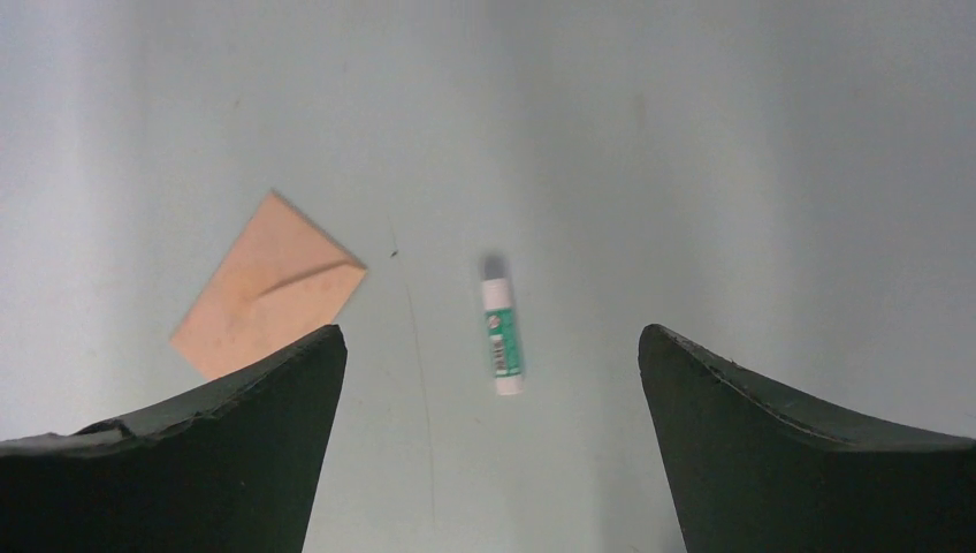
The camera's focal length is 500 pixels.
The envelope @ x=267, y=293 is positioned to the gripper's left.
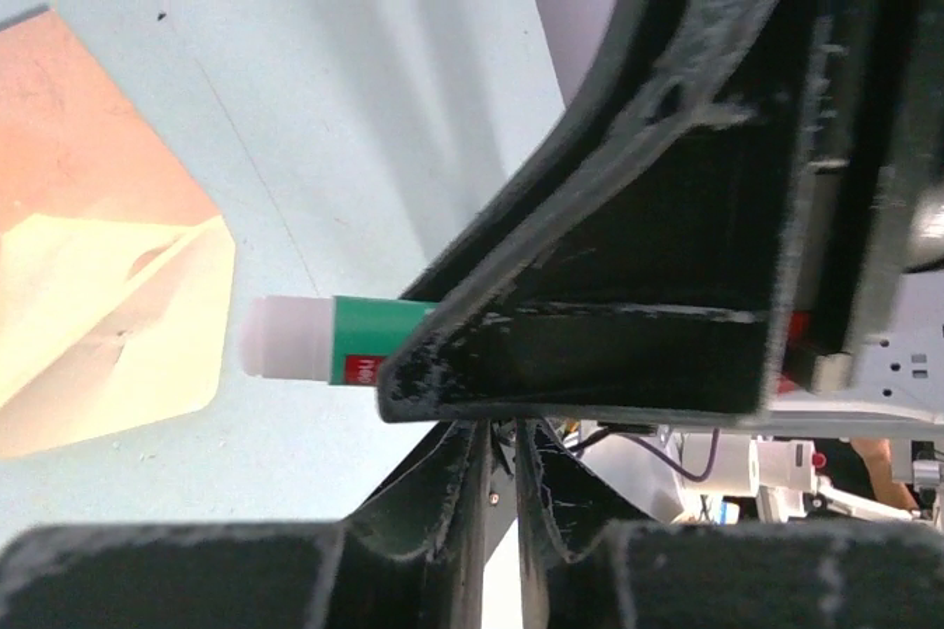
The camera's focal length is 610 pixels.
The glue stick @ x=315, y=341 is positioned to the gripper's left.
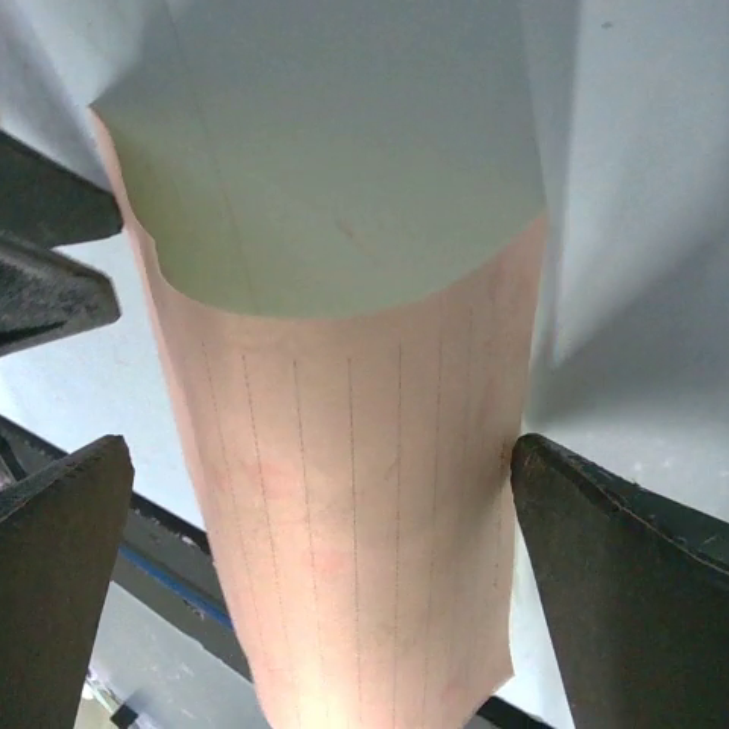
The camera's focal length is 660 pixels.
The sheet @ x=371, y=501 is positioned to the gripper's right.
